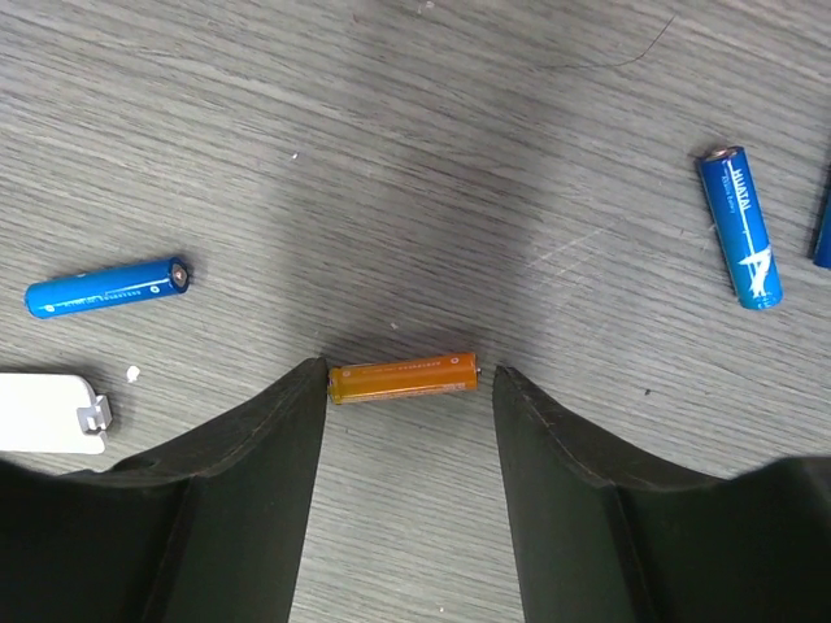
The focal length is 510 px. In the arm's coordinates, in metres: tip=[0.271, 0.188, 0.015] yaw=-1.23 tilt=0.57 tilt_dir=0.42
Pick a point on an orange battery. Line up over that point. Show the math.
Orange battery: pixel (403, 377)
Spot straight below the gripper: (407, 372)
Error right in the image ≈ -0.001 m
Error up in the image ≈ 0.000 m
Image right, in the arm's axes = (cos(yaw), sin(yaw)) = (cos(-1.23), sin(-1.23)) = (0.334, -0.942)
Image up, in the arm's axes = (-sin(yaw), cos(yaw)) = (0.942, 0.334)
Move = error right * image right + error up * image up = -0.001 * (0.334, -0.942) + 0.000 * (0.942, 0.334) = (0.000, 0.001) m
New position = tip + move = (0.271, 0.188) + (0.000, 0.001) = (0.271, 0.189) m
Length of the move = sqrt(0.000^2 + 0.001^2) = 0.001 m
Lined up already (within 0.02 m)? 0.001 < 0.02, so yes
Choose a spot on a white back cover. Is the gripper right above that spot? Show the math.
White back cover: pixel (46, 413)
Spot straight below the gripper: (407, 372)
Error right in the image ≈ -0.109 m
Error up in the image ≈ -0.013 m
Image right, in the arm's axes = (cos(yaw), sin(yaw)) = (cos(-1.23), sin(-1.23)) = (0.334, -0.942)
Image up, in the arm's axes = (-sin(yaw), cos(yaw)) = (0.942, 0.334)
Move = error right * image right + error up * image up = -0.109 * (0.334, -0.942) + (-0.013) * (0.942, 0.334) = (-0.049, 0.098) m
New position = tip + move = (0.271, 0.188) + (-0.049, 0.098) = (0.222, 0.286) m
Length of the move = sqrt((-0.049)^2 + 0.098^2) = 0.110 m
Lined up (within 0.02 m)? 0.110 >= 0.02, so no
